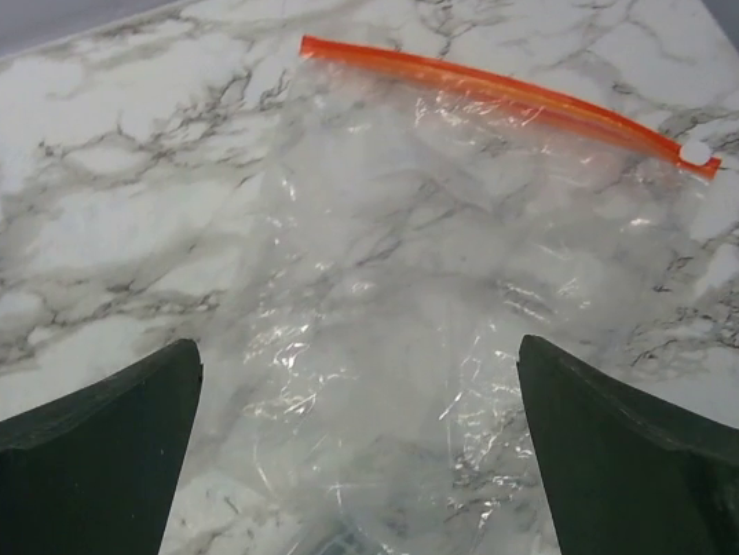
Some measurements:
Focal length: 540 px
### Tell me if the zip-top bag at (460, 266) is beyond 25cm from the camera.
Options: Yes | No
Yes

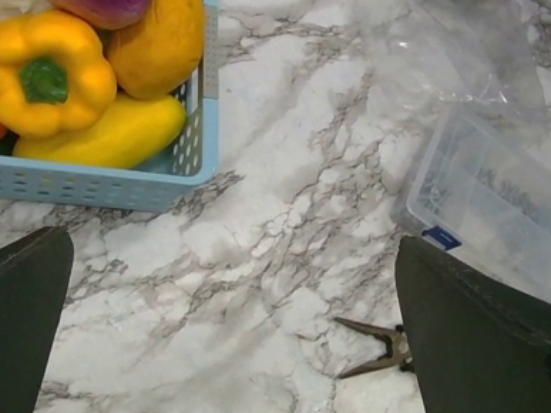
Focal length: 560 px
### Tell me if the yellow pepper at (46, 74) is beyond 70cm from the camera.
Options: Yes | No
No

